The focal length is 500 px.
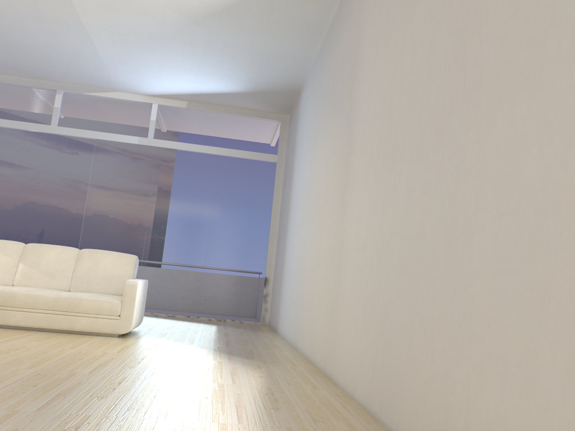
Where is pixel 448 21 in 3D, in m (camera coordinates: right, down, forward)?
(0.74, -0.89, 2.29)

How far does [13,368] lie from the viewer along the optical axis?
300 centimetres

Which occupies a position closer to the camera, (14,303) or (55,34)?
(14,303)

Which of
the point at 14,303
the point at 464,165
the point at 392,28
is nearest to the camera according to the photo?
the point at 464,165

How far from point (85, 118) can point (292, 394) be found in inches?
325

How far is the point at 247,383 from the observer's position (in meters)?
3.23

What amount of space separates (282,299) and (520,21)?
18.1ft

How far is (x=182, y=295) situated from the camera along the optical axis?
26.4 ft

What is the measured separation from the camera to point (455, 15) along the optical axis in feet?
7.31

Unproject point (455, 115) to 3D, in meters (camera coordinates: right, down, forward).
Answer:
(0.71, -0.42, 2.11)

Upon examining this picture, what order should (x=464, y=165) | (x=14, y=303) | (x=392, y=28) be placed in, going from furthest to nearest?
(x=14, y=303)
(x=392, y=28)
(x=464, y=165)

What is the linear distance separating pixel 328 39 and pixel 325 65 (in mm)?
300

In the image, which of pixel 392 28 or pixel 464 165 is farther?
pixel 392 28

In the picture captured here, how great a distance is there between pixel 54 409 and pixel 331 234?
2.57 meters

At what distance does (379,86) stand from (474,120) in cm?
146

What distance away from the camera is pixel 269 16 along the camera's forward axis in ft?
18.1

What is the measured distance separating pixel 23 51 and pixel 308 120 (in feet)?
13.9

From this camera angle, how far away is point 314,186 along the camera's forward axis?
5.31 m

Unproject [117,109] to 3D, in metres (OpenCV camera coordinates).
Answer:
(-3.04, -1.90, 8.91)

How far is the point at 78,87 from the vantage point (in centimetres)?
821

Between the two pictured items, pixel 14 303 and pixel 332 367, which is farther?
pixel 14 303

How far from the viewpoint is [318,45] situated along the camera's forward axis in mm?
6054

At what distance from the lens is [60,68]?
24.8ft
